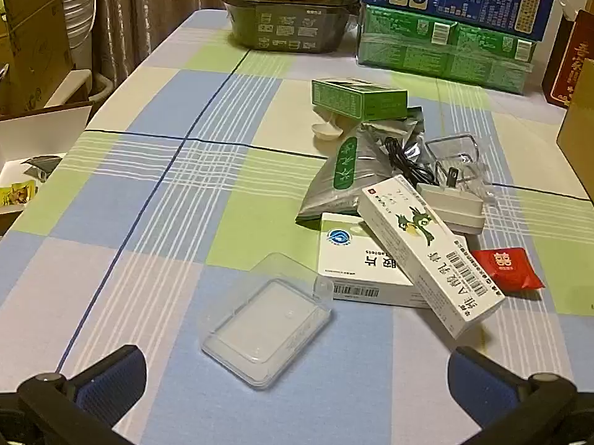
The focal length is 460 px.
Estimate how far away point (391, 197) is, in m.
0.34
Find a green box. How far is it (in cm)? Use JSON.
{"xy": [356, 99], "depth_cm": 45.0}
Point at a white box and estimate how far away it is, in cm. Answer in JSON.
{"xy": [456, 286], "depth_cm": 29.2}
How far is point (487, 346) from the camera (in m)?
0.32
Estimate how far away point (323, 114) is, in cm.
53.3
